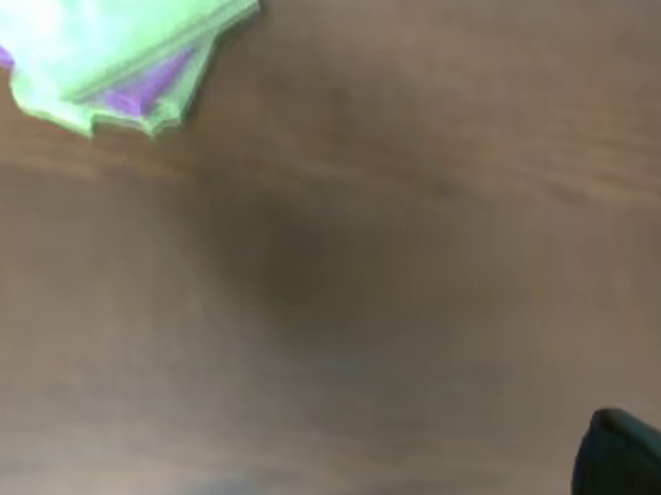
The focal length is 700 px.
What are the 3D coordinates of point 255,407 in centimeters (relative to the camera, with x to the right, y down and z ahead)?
(-4.6, 9.5, 42.4)

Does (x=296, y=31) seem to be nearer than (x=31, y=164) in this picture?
No

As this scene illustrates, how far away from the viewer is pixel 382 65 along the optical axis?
513mm

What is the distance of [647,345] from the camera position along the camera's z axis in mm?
480

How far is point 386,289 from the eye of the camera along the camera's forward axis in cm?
46.1

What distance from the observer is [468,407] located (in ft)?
1.468

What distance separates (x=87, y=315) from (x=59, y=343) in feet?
0.077

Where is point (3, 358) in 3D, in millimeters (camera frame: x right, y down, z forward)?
(-197, 67, 406)

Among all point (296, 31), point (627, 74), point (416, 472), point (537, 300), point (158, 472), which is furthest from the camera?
point (627, 74)

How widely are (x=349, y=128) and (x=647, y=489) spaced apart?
0.422 meters

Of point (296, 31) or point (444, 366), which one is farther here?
point (296, 31)

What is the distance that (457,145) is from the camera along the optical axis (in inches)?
19.77

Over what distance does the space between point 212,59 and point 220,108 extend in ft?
0.135

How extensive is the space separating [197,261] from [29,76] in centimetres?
15.3

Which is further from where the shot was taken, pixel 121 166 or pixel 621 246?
pixel 621 246

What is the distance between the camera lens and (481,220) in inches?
19.19

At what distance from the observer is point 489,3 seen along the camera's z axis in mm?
547

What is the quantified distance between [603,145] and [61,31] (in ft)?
1.250

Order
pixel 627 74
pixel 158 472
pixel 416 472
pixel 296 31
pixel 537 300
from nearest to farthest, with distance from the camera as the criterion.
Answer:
pixel 158 472
pixel 416 472
pixel 537 300
pixel 296 31
pixel 627 74

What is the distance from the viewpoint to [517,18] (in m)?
0.547

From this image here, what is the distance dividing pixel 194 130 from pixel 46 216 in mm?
115

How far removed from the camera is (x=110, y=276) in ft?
1.417

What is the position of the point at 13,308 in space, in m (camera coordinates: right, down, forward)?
(-0.195, 0.038, 0.416)
